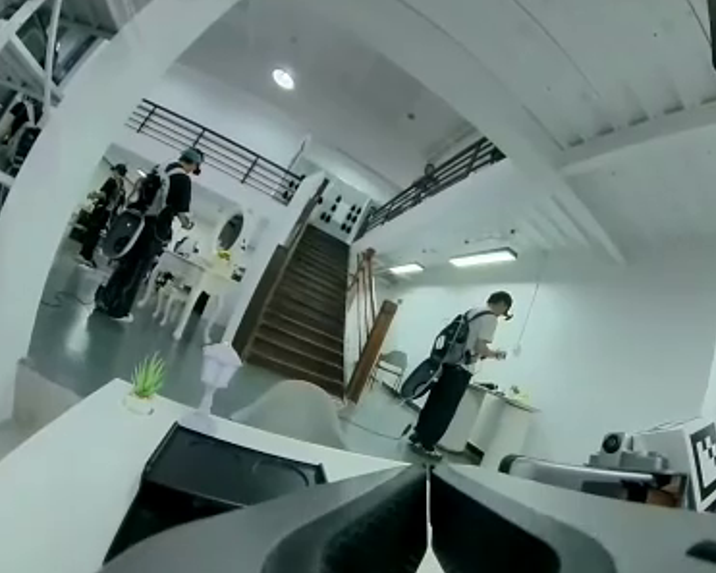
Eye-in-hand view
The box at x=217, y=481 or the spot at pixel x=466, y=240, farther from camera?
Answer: It's the spot at pixel x=466, y=240.
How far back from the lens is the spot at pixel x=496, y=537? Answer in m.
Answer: The depth is 0.06 m.
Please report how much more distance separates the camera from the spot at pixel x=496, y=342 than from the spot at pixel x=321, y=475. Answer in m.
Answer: My estimate is 2.76 m.
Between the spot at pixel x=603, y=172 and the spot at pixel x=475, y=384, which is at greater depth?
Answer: The spot at pixel x=475, y=384, by depth.
